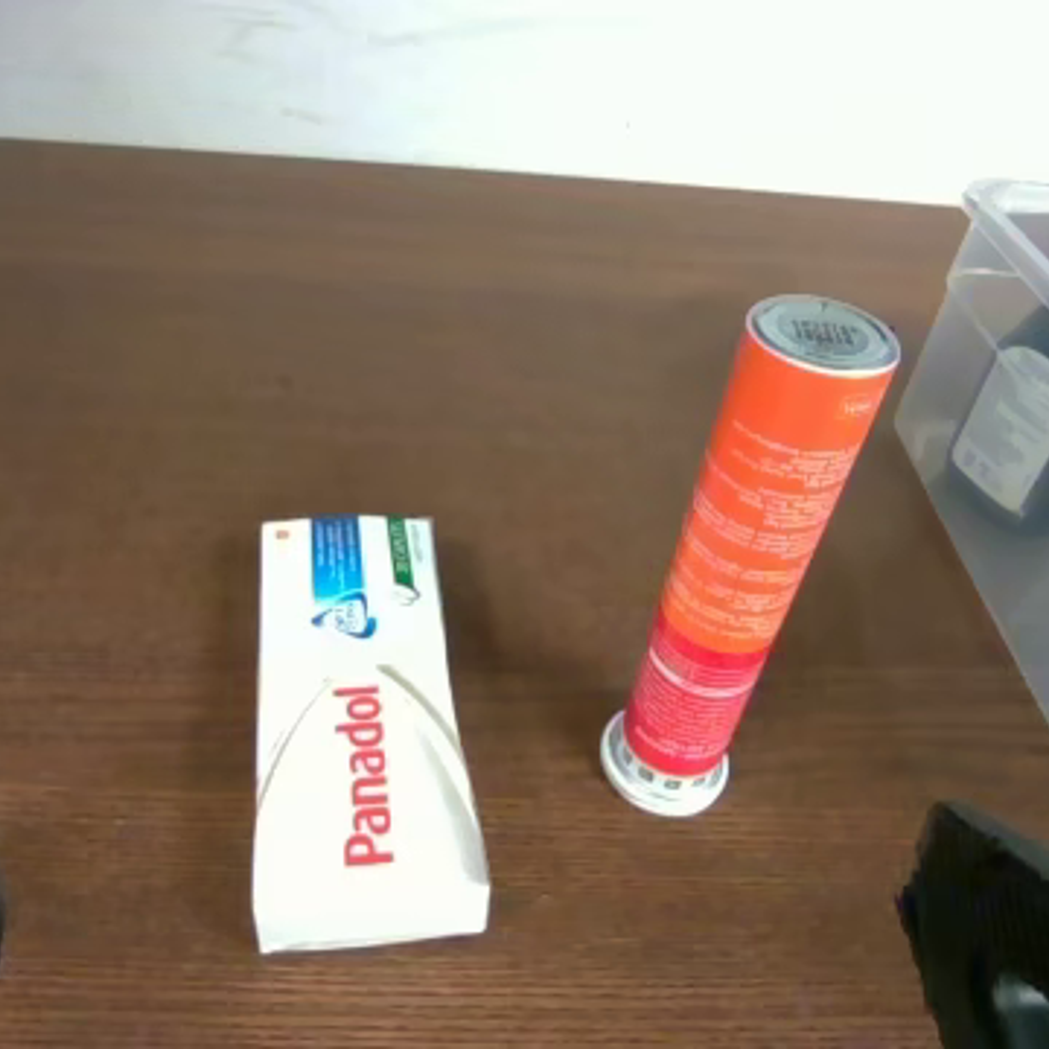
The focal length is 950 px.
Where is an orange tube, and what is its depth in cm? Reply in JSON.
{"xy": [753, 540], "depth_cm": 18.9}
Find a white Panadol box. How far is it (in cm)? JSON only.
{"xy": [365, 727], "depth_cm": 22.8}
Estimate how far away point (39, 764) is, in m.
0.25
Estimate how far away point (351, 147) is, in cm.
55.8
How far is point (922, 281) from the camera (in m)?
0.51
